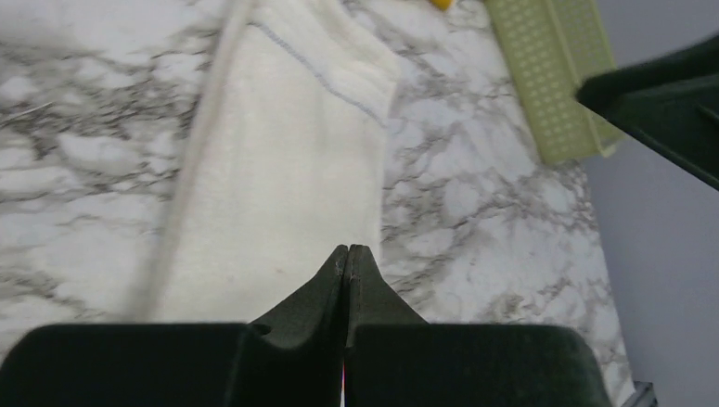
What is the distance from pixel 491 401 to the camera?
30 millimetres

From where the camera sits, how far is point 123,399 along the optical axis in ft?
0.100

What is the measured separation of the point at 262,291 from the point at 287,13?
225 mm

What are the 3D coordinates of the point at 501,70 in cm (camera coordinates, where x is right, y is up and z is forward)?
(20.2, 18.8, 56.5)

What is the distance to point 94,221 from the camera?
221 mm

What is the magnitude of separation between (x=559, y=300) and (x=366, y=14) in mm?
443

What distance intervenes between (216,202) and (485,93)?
0.393 metres

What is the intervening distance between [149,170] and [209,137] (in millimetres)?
44

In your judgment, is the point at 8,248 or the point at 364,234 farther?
the point at 364,234

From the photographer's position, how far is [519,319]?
1.534 ft

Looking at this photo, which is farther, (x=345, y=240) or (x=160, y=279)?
(x=345, y=240)

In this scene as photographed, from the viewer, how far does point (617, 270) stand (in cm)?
69.0

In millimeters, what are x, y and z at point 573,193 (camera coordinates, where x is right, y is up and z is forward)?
(351, 17, 647)

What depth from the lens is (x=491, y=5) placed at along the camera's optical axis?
56.6 cm

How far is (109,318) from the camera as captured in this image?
8.52 inches

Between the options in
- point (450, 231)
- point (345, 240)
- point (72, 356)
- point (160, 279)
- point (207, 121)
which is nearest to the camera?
point (72, 356)

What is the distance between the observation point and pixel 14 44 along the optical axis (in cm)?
21.4

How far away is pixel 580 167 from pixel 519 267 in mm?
305

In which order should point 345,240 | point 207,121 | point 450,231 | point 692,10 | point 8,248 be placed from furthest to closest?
point 692,10 > point 450,231 > point 345,240 > point 207,121 > point 8,248

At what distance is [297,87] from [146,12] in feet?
0.372

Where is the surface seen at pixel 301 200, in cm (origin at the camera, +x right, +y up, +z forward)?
(-4.4, 0.2, 30.9)

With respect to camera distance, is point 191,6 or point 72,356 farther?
point 191,6

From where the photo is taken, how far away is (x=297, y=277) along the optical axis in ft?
0.953
